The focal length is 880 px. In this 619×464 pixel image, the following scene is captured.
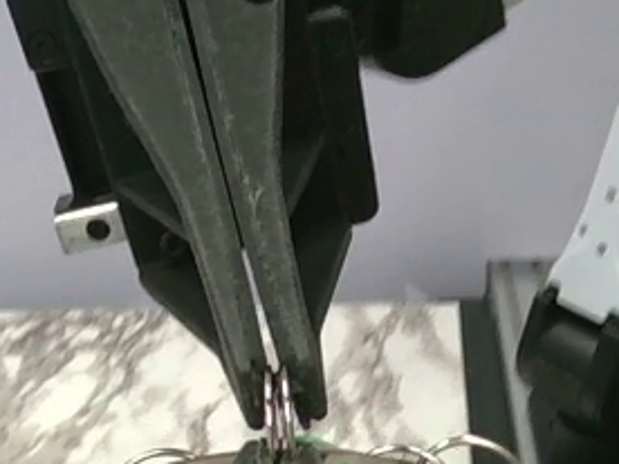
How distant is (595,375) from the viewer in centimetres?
48.9

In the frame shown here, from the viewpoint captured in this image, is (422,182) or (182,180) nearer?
(182,180)

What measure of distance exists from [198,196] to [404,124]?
0.660 m

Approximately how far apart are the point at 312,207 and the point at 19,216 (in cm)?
72.4

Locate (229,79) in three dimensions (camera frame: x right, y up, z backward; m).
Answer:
(-0.014, 0.027, -0.163)

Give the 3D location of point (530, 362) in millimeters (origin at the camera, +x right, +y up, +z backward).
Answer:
(135, -79, -528)

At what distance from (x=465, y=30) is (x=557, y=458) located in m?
0.340

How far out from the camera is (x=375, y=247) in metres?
0.858

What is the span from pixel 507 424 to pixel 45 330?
438 mm

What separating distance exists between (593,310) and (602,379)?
4.0cm

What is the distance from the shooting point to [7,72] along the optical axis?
0.810 meters

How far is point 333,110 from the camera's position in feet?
0.679

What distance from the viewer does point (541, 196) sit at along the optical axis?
2.701 ft

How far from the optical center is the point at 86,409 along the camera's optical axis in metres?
0.706

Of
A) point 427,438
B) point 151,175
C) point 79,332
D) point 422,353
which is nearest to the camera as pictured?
point 151,175

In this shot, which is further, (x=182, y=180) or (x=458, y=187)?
(x=458, y=187)

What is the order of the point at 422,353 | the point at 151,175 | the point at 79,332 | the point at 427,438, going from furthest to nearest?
1. the point at 79,332
2. the point at 422,353
3. the point at 427,438
4. the point at 151,175

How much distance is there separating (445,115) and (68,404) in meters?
0.409

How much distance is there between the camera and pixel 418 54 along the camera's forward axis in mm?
306

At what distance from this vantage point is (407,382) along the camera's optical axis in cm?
70.6

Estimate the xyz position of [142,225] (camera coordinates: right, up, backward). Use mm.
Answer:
(-38, 1, -203)

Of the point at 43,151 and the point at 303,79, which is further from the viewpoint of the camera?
the point at 43,151

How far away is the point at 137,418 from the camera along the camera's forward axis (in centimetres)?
69.1
